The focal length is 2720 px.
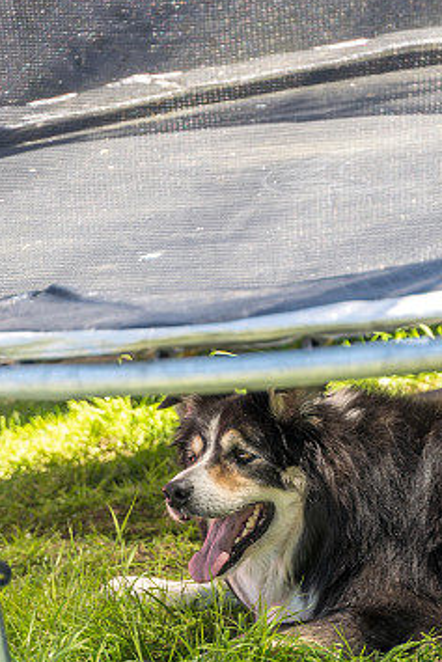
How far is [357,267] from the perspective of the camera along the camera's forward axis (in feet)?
14.4

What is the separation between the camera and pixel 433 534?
6.97 meters

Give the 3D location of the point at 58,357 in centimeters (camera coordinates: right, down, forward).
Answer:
(-25, 4, 415)

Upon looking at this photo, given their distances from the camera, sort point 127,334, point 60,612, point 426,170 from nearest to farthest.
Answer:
point 127,334
point 426,170
point 60,612

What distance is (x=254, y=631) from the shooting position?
20.6 ft

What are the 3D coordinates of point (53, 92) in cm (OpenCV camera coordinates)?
(-38, -54, 617)

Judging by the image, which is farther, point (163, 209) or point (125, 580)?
point (125, 580)

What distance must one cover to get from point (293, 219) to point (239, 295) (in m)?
0.79

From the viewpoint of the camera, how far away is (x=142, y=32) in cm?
615

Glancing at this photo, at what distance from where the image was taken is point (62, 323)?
4.20m

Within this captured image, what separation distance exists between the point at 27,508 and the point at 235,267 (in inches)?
165

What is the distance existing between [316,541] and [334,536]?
50 mm

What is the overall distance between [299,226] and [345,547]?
2193mm

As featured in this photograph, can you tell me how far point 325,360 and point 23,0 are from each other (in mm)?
2179

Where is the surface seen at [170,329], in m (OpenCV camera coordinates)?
(-0.08, 0.00, 4.06)

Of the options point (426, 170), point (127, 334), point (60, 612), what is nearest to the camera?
point (127, 334)

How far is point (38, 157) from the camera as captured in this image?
6.06m

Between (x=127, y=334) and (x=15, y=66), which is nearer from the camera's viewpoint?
(x=127, y=334)

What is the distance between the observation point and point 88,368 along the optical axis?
4160 mm

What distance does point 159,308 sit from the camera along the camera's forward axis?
420 centimetres

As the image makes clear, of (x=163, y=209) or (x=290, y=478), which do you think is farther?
(x=290, y=478)

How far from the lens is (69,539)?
8.03 m

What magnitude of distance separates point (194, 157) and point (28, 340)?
180 cm
